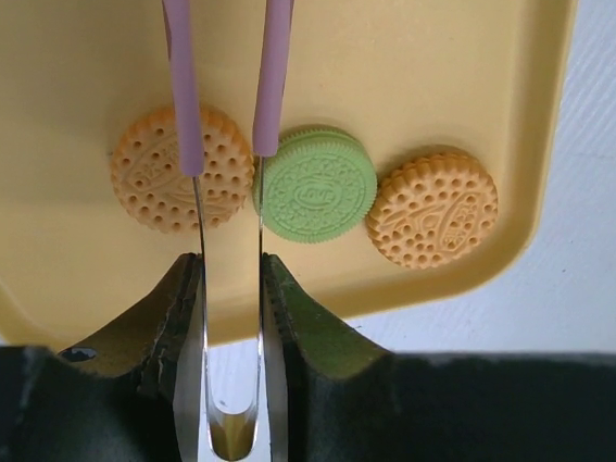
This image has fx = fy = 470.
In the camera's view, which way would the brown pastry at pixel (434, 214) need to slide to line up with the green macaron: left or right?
left
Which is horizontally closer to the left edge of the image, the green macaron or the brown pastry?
the green macaron
